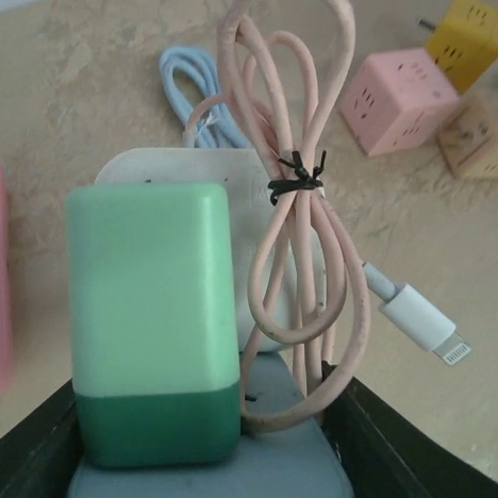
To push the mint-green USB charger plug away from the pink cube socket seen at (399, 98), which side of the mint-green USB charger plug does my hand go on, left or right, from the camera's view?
Right
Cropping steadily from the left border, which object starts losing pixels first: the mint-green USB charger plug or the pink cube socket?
The mint-green USB charger plug
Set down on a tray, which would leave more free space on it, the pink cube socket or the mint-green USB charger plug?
The mint-green USB charger plug
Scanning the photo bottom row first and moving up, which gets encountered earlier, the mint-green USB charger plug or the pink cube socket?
The mint-green USB charger plug
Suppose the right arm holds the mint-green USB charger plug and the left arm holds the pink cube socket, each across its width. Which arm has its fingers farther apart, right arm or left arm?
Left arm
